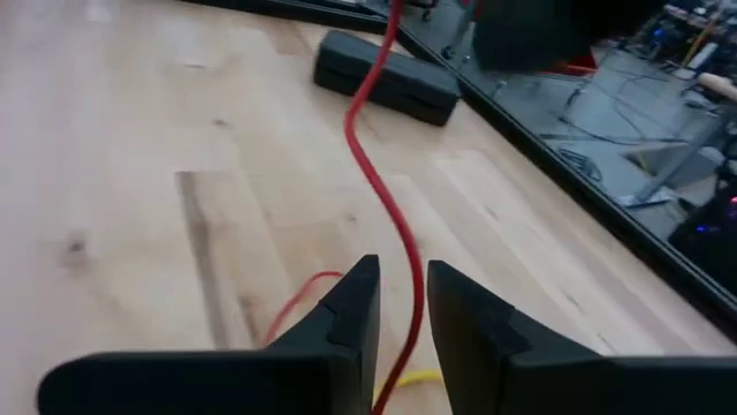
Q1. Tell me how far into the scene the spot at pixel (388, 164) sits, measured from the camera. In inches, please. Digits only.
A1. 12.8

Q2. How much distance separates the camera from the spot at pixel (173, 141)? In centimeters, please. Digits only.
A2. 26.0

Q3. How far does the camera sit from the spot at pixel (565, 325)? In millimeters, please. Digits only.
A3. 246

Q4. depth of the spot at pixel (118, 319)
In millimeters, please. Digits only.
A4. 163

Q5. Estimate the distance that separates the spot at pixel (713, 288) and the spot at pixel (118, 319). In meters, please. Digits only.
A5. 0.413

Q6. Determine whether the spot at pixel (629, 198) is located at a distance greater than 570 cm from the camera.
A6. No.

